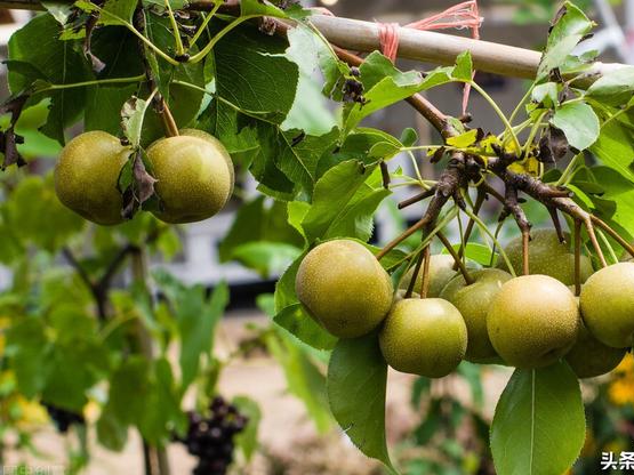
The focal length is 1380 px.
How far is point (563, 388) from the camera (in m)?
0.978
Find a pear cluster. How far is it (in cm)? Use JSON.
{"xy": [508, 305], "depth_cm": 91.8}
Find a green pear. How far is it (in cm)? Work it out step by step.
Position in the image: (344, 288)
Opposite edges: (311, 251), (377, 325)
Apparent span = √((377 - 311)² + (325 - 251)²) = 99 px
Real span ≈ 6.8 cm
Distance from the camera = focal length · real span / apparent span = 1380 · 6.8 / 99 = 94.8 cm
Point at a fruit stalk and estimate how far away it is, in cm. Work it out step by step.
Position in the image: (151, 79)
Opposite edges: (137, 6), (170, 136)
Apparent span = √((170 - 137)² + (136 - 6)²) = 134 px
Real span ≈ 9.4 cm
Distance from the camera = focal length · real span / apparent span = 1380 · 9.4 / 134 = 96.8 cm
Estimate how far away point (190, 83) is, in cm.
100.6
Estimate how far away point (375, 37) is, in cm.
104.9
